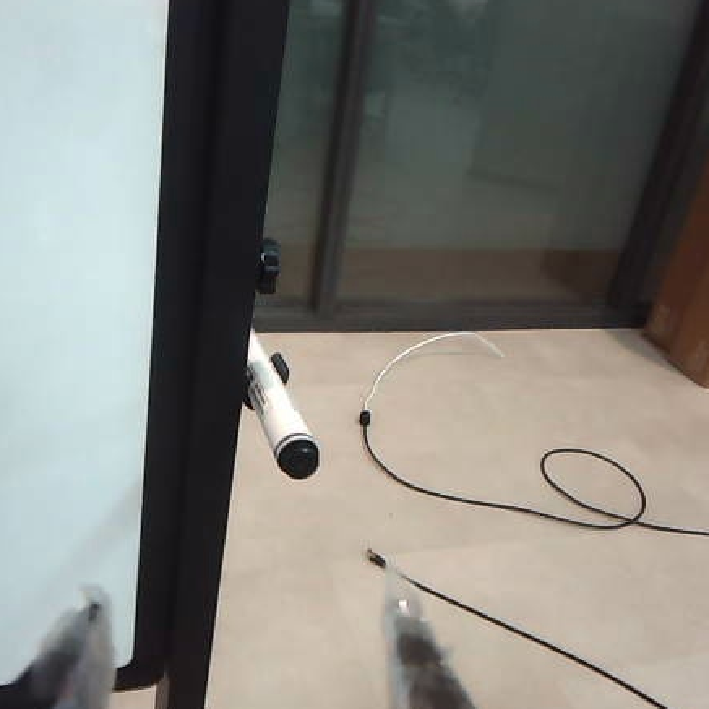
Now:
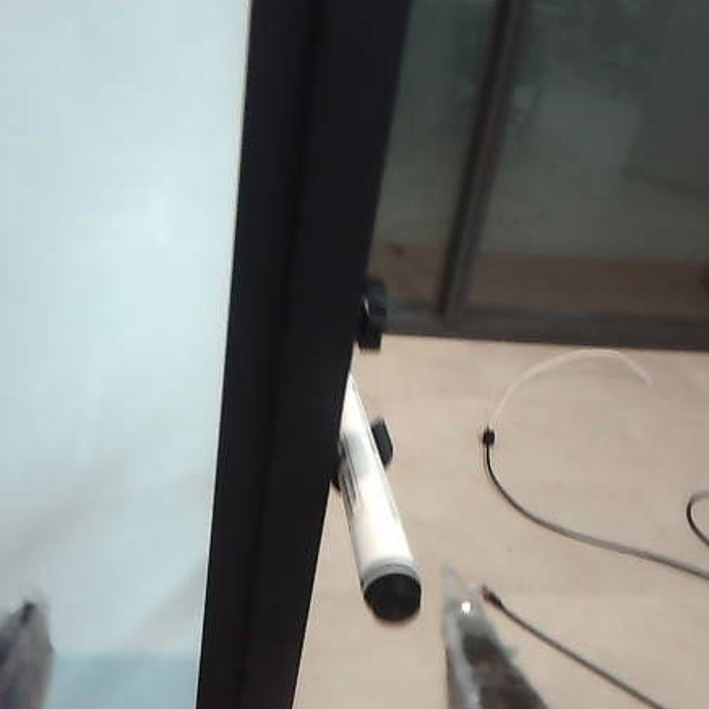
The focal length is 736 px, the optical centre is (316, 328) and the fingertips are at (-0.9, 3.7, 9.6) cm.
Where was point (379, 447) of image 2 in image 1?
[278, 369]
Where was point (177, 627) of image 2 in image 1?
[115, 542]
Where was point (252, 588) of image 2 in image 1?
[181, 492]
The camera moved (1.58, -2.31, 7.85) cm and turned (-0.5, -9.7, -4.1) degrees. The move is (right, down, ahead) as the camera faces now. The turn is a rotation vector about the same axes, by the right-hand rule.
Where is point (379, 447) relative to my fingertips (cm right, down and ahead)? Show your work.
Match in image 1: (278, 369)
Lens distortion: small
Without the rotation = (278, 369) rotated by (0.5, 9.7, 4.1) degrees = (400, 364)
Shift in y = 364 - 447 = -83 px
Pixels from centre = 364 - 328 = 36 px
Depth = (focal length * move down - pixels from centre * move ahead) / shift = (736 * (-2.31) - 36 * 7.85) / (-83) = (-1700.16 - 282.6) / (-83) = -1982.76 / (-83) = 23.9 cm
Right of the camera = (x - centre x) * depth / focal length = (379 - 316) * 23.9 / 736 = 2.0 cm
Down from the camera = (y - centre y) * depth / focal length = (447 - 328) * 23.9 / 736 = 3.9 cm
From the fingertips = (right, down, depth) - fingertips = (2.0, 3.9, 23.9) - (-0.9, 3.7, 9.6) = (2.9, 0.2, 14.3) cm
Between the fingers? no
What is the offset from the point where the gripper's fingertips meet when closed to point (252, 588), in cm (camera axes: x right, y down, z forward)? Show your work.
Match in image 1: (181, 492)
Lens distortion: small
Without the rotation = (181, 492) rotated by (0.5, 9.7, 4.1) degrees = (296, 477)
Shift in y = 477 - 588 = -111 px
Pixels from centre = 477 - 328 = 149 px
Depth = (focal length * move down - pixels from centre * move ahead) / shift = (736 * (-2.31) - 149 * 7.85) / (-111) = (-1700.16 - 1169.65) / (-111) = -2869.81 / (-111) = 25.9 cm
Right of the camera = (x - centre x) * depth / focal length = (252 - 316) * 25.9 / 736 = -2.3 cm
Down from the camera = (y - centre y) * depth / focal length = (588 - 328) * 25.9 / 736 = 9.1 cm
From the fingertips = (right, down, depth) - fingertips = (-2.3, 9.1, 25.9) - (-0.9, 3.7, 9.6) = (-1.4, 5.4, 16.3) cm
Between the fingers? no
